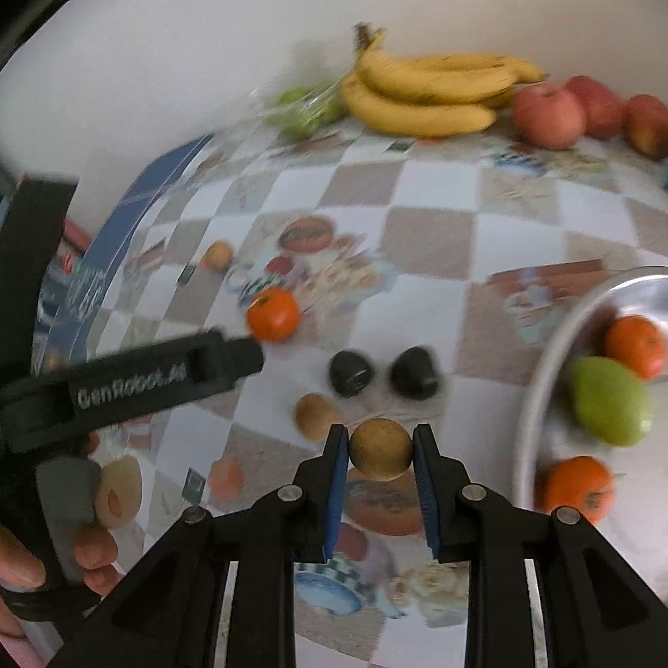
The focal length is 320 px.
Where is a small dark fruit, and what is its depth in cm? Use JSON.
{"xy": [413, 374], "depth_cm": 16.0}
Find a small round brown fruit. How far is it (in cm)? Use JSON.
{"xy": [379, 444], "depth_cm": 11.5}
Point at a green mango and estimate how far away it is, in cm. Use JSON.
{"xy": [610, 400], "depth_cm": 11.9}
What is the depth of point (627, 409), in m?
0.114
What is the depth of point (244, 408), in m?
0.198
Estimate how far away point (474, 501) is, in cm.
7.4
